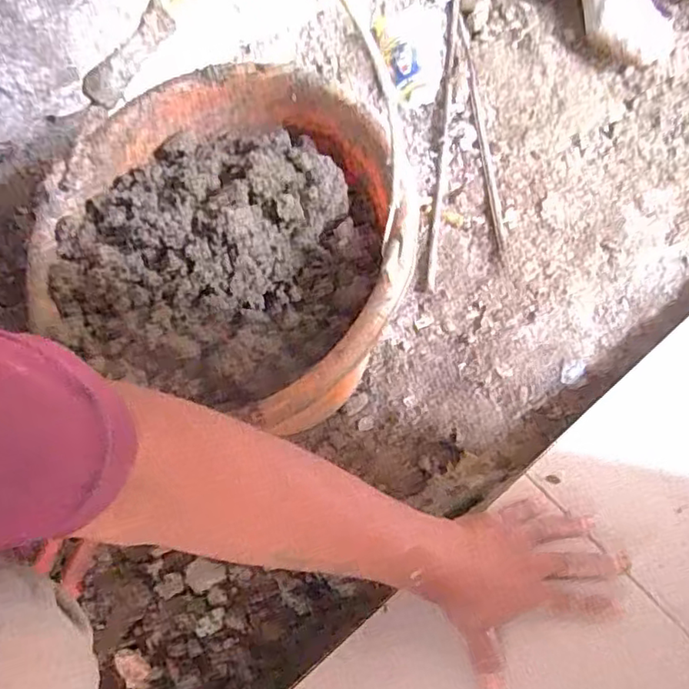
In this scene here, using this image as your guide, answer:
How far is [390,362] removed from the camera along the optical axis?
591 mm

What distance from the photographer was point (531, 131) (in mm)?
735

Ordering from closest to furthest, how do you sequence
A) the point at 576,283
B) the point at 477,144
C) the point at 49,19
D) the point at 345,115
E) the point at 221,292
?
the point at 221,292 → the point at 345,115 → the point at 49,19 → the point at 576,283 → the point at 477,144

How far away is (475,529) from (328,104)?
1.078 feet

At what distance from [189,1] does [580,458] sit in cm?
55.7

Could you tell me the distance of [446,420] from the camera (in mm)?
564

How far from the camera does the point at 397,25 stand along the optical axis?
0.741 meters

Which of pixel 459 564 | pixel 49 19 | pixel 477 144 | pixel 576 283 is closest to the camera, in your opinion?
pixel 459 564

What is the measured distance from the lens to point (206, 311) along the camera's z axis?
0.417 metres

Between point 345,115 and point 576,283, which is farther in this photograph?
point 576,283

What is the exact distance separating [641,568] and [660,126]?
51.4cm

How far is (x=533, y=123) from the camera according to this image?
29.19 inches

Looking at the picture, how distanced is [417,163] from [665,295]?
0.301 metres

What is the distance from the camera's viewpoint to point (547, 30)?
808 millimetres

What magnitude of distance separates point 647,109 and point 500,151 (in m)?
0.187

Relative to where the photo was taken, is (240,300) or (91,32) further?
(91,32)

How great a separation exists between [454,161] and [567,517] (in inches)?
16.23

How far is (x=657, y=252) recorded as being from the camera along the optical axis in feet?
2.125

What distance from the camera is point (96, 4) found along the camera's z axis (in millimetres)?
566

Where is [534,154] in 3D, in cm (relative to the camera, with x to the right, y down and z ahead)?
(21.4, -21.0, 71.7)

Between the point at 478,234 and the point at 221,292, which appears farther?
the point at 478,234

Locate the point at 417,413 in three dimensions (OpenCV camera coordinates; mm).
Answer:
(69, 66, 567)

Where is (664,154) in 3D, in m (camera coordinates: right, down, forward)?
(0.360, -0.210, 0.713)
